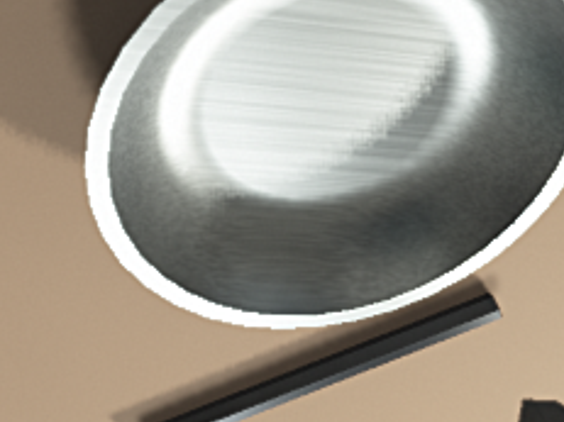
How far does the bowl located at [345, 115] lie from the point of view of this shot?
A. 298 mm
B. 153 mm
B.
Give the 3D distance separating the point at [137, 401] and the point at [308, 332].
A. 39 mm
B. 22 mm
A.
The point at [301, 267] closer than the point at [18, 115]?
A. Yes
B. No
B.
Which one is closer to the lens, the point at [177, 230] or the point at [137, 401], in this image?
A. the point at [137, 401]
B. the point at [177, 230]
B.
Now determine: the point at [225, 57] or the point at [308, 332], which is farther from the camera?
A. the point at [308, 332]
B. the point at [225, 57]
A.
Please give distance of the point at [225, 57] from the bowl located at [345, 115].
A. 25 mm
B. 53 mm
A.
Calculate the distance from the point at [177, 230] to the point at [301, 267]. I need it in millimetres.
26 mm.
